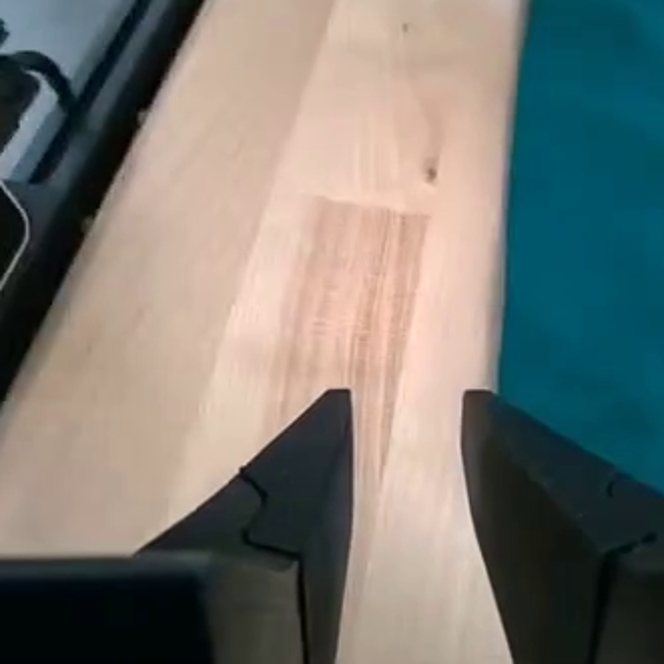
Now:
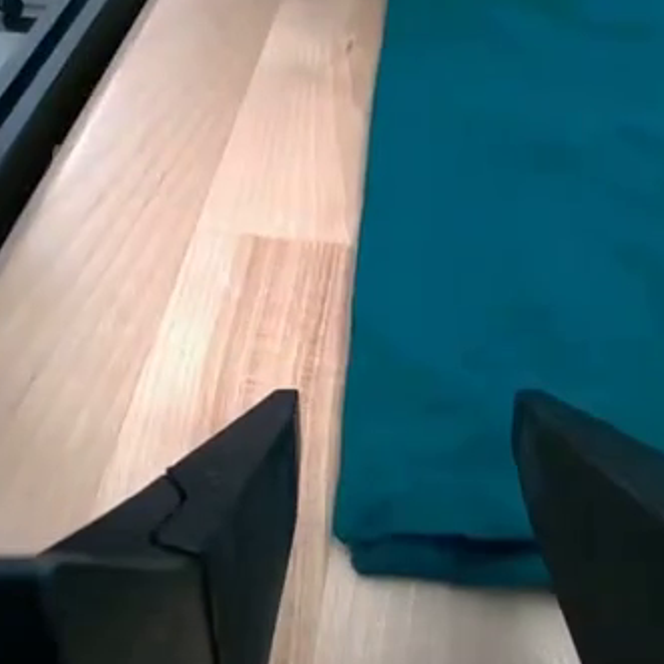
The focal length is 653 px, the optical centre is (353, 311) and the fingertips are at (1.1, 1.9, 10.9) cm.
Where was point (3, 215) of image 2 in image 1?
[105, 172]
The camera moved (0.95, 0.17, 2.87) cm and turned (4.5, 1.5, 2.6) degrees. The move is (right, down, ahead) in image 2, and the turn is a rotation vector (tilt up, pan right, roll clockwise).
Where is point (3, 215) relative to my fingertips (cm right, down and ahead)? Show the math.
Same point in image 1: (105, 172)
Lens distortion: small
Without the rotation = (105, 172) rotated by (-4.5, -1.5, -2.6) degrees = (84, 235)
Parallax in x = 84 - 3 = 81 px
Pixels from centre = 84 - 353 = -269 px
Depth = (focal length · move right - pixels from centre · move ahead) / parallax = (653 · 0.95 - (-269) · 2.87) / 81 = (620.35 - (-772.03)) / 81 = 1392.38 / 81 = 17.2 cm
Right of the camera = (x - centre x) · depth / focal length = (3 - 353) · 17.2 / 653 = -9.2 cm
Down from the camera = (y - centre y) · depth / focal length = (215 - 311) · 17.2 / 653 = -2.5 cm
Offset = (right, down, depth) - fingertips = (-9.2, -2.5, 17.2) - (1.1, 1.9, 10.9) = (-10.3, -4.4, 6.3) cm
If I closed now, would that point be between the fingertips? no
